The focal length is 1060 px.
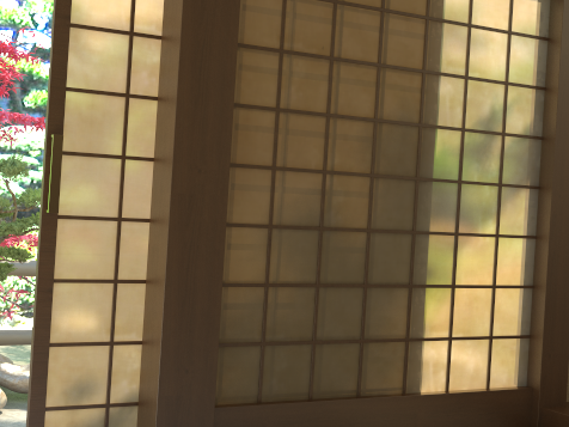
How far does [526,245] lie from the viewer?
207 inches

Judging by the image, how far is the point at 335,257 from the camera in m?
4.70

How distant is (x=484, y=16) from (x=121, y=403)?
8.12 ft

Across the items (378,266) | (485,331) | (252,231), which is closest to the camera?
(252,231)

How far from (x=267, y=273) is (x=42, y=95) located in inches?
251

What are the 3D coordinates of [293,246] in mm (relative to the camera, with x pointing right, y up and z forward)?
(40, -144, 4592)

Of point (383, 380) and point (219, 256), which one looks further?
point (383, 380)

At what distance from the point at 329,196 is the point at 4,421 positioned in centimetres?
206

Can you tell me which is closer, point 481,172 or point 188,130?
point 188,130

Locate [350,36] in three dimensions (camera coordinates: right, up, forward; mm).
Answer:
(295, 786, 4683)

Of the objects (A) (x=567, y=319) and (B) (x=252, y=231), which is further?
(A) (x=567, y=319)

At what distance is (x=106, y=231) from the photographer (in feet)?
14.1

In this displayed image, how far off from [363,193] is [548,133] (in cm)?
112

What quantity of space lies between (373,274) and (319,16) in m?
1.18

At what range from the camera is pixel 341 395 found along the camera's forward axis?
187 inches

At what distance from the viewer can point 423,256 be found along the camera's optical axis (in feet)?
16.2

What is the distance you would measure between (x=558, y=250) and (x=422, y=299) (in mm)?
813

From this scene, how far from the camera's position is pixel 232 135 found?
4421 millimetres

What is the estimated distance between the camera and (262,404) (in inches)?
177

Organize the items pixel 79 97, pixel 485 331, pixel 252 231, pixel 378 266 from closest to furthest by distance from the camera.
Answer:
pixel 79 97 < pixel 252 231 < pixel 378 266 < pixel 485 331

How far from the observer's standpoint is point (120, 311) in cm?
433

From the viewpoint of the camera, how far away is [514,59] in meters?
5.17

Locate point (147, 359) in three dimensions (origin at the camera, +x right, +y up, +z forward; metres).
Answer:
(-0.55, -0.59, 4.31)
